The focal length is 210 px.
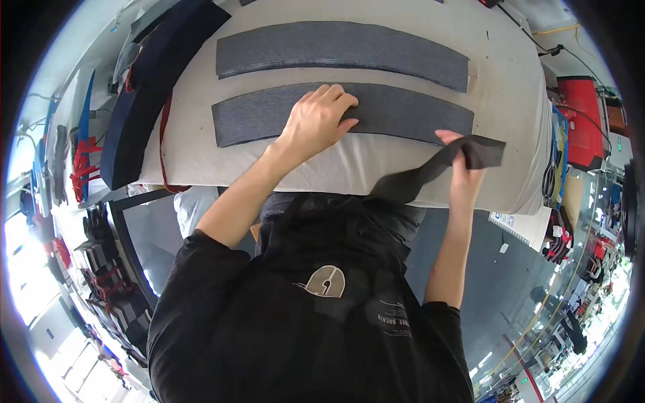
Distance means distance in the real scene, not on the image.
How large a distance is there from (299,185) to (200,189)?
0.850m

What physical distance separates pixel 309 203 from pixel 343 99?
229 millimetres

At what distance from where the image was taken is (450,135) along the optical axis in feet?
0.820

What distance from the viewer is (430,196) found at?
1.235ft

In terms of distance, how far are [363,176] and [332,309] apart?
9.32 inches

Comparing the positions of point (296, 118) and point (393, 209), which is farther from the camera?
point (393, 209)

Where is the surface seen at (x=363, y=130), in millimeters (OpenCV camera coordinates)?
(68, -134, 322)

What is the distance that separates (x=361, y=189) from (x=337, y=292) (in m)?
0.189

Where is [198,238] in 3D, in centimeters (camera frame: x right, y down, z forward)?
(-19.0, 4.2, 27.5)

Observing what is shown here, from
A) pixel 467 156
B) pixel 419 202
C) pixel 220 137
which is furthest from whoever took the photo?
pixel 419 202

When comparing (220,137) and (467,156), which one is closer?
(467,156)

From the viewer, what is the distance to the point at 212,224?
0.284 metres

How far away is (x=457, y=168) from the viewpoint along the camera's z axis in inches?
9.67

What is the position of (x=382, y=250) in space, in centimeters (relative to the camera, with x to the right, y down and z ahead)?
(11.4, 7.5, 37.7)

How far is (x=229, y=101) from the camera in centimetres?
31.4

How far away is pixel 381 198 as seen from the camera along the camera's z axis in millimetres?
396

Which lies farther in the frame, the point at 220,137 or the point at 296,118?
the point at 220,137

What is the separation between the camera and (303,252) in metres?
0.349

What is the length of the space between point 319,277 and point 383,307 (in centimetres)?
10.9

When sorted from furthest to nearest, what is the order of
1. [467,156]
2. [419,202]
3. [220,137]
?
[419,202]
[220,137]
[467,156]

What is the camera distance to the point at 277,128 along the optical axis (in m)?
0.325

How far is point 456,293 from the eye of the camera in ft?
0.959

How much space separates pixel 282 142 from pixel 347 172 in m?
0.141
